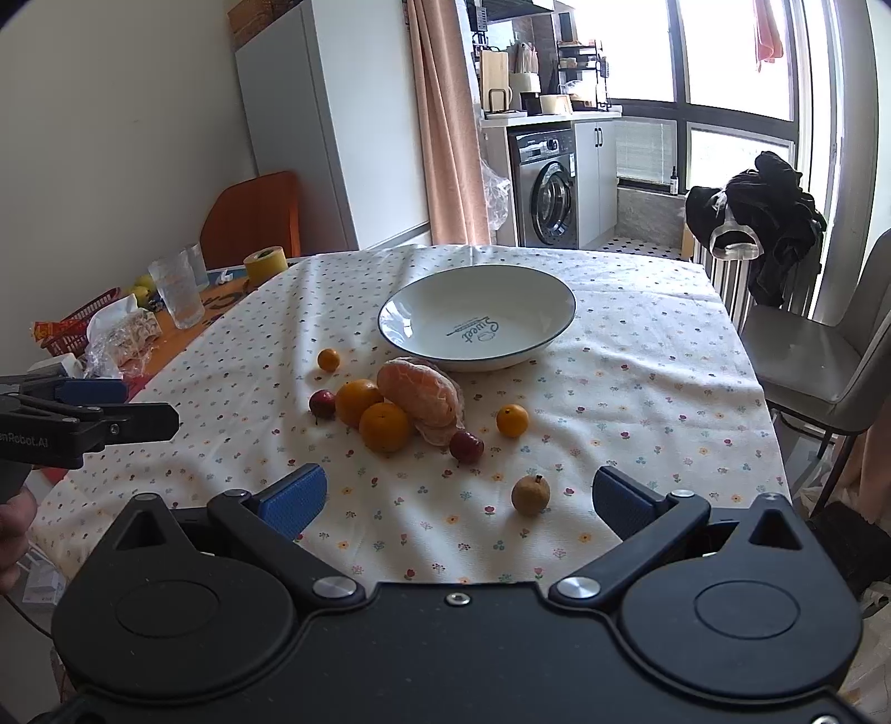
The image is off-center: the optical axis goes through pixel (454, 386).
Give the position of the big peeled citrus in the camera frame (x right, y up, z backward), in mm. (-28, -20, -321)
